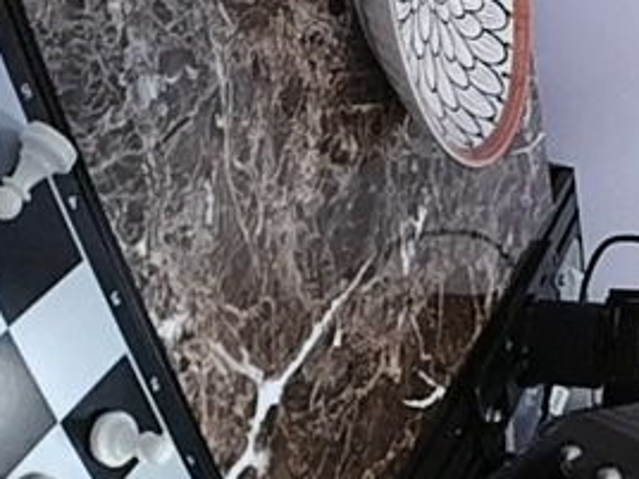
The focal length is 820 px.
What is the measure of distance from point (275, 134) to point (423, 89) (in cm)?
12.6

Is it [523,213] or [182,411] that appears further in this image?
[523,213]

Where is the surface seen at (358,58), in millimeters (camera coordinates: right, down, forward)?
(19, -86, 384)

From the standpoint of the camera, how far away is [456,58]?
459 mm

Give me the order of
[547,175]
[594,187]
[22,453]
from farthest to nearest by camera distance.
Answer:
[594,187] > [547,175] > [22,453]

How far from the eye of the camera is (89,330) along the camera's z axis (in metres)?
0.219

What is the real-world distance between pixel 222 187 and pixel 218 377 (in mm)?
70

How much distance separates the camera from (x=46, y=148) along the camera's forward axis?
0.624 feet

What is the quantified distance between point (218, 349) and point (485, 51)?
0.274 meters

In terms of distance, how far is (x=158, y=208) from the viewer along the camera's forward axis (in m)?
0.268

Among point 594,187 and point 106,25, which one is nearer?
point 106,25

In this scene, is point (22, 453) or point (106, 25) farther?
point (106, 25)

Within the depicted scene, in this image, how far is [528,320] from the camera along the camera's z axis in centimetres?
56.9

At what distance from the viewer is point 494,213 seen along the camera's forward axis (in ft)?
1.802

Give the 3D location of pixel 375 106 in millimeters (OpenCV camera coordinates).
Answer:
(27, -66, 400)

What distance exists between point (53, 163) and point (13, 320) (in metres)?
0.041

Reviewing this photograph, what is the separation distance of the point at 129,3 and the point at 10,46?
6.7cm

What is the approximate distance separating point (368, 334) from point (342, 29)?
0.146m

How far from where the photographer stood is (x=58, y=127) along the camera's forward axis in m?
0.210

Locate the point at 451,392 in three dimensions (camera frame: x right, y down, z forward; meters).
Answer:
(0.081, 0.092, 0.490)

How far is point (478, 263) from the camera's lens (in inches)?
20.67

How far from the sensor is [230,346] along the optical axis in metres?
0.301

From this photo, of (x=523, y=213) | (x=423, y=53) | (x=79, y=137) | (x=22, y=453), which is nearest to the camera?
(x=22, y=453)
